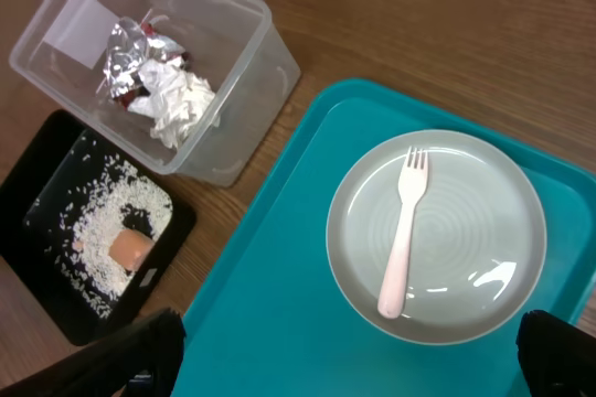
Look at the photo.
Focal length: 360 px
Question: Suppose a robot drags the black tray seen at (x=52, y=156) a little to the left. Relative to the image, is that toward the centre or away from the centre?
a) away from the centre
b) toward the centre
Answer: a) away from the centre

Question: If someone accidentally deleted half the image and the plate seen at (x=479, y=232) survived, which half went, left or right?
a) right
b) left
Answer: b) left

